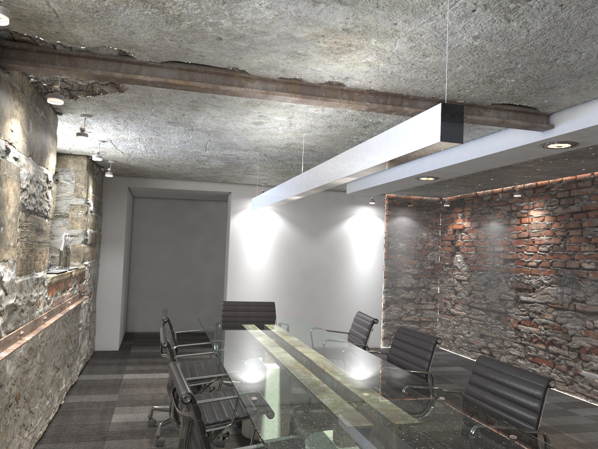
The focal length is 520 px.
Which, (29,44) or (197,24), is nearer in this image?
(197,24)

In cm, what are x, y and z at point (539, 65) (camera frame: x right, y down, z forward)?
(105, -69, 226)

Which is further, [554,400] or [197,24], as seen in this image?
[554,400]

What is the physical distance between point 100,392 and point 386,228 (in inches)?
168

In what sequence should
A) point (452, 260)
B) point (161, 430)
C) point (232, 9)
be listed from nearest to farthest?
point (232, 9) → point (161, 430) → point (452, 260)

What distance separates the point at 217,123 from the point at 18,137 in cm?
130

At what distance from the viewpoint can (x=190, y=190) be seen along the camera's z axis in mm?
6742

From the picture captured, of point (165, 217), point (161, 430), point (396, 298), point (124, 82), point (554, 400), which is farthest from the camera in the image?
point (165, 217)

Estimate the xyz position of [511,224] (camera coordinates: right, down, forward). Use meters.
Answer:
(1.92, 0.00, 4.66)

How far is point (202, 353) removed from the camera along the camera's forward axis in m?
3.10

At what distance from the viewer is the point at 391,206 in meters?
7.12

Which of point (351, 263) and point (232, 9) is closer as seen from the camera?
point (232, 9)

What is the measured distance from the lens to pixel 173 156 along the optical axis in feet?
16.1

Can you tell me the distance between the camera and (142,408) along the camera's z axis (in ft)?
13.5

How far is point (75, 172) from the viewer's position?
16.4ft

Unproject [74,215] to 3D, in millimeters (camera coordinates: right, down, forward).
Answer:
(-2172, -88, 5010)

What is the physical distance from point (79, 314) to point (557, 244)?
167 inches

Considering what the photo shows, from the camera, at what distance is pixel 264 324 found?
413 cm

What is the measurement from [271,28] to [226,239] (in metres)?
5.17

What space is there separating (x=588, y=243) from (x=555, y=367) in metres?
1.02

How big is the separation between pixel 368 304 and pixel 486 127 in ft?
13.8

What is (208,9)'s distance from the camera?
6.08 ft

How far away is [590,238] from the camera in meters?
3.81
